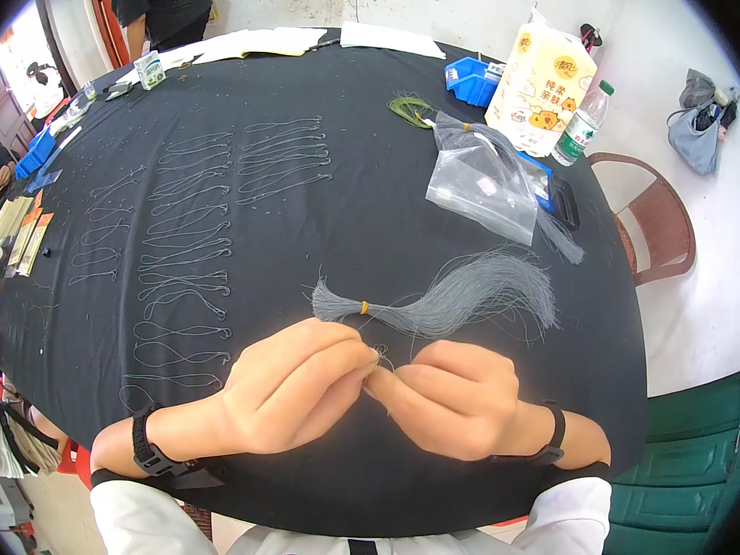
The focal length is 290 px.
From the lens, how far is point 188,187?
1.085ft

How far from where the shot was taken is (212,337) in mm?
261

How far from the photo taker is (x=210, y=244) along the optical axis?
303mm

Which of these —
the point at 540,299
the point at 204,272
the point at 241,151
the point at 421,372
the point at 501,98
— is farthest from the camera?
the point at 501,98

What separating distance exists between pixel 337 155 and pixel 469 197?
195mm

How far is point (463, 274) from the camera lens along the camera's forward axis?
1.083ft

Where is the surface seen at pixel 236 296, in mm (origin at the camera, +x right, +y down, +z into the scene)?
(-144, 20, 282)

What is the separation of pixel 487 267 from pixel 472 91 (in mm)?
388

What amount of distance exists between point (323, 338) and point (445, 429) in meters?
0.075

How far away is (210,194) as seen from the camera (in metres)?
0.330

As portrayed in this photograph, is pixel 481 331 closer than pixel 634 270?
Yes

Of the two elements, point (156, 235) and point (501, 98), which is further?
point (501, 98)

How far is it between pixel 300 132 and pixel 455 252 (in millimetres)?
295

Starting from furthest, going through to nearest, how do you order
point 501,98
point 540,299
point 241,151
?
1. point 501,98
2. point 241,151
3. point 540,299

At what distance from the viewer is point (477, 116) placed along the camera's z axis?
488mm

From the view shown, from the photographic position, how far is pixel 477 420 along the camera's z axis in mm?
119

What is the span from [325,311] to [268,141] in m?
0.286

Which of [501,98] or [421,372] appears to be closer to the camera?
[421,372]

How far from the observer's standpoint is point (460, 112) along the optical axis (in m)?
0.488

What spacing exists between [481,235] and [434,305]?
5.00 inches

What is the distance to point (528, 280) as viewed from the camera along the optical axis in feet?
1.110

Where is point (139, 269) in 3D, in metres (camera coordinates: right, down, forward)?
(-0.290, -0.013, 0.272)

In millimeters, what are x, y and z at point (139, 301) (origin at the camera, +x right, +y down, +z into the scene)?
(-277, 27, 258)
